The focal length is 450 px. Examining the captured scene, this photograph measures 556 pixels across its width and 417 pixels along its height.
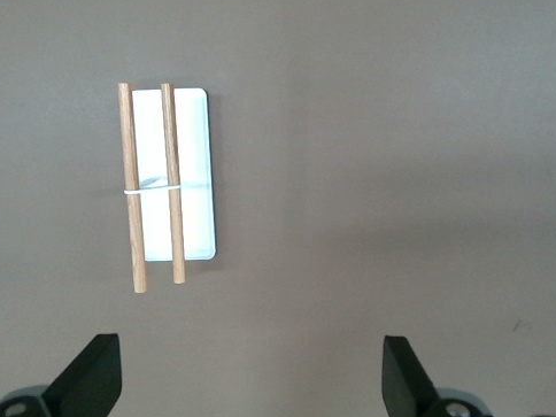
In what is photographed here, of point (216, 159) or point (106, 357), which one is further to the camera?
point (216, 159)

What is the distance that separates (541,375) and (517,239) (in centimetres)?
21.8

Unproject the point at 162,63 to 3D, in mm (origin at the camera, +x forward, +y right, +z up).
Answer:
(604, -158, 199)

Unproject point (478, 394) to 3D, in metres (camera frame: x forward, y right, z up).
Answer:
(0.684, 0.307, -0.284)

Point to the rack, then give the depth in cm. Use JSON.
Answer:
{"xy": [169, 177], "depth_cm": 56.0}

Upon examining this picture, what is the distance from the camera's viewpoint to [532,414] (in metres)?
0.689

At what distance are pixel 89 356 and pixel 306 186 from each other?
0.512 m

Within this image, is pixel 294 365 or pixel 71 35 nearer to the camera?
pixel 71 35

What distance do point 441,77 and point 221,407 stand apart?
1.912 ft

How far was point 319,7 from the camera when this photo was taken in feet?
1.942

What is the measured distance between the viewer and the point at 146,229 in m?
0.606

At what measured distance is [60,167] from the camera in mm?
627

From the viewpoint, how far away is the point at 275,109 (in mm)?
614

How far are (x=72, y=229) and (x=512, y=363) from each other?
2.245ft

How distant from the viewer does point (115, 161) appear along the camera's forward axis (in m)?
0.626

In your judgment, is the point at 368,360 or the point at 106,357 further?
the point at 368,360

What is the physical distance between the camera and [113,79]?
0.607 meters

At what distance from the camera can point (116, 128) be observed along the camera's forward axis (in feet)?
2.029
